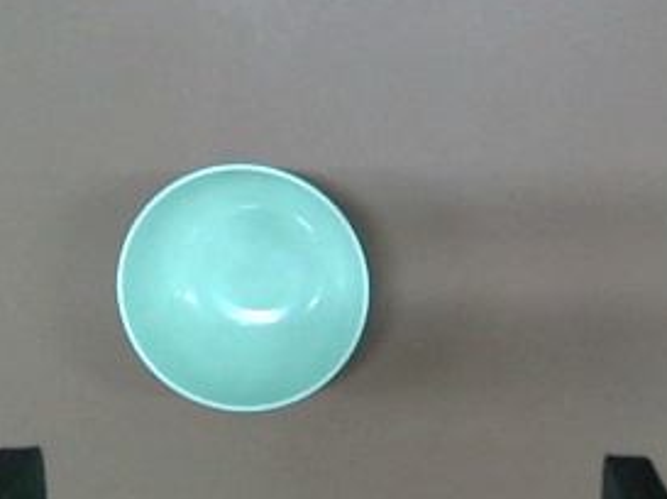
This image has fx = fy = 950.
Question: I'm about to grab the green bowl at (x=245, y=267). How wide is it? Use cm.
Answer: 13.5 cm

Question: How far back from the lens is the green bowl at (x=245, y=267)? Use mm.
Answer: 552 mm

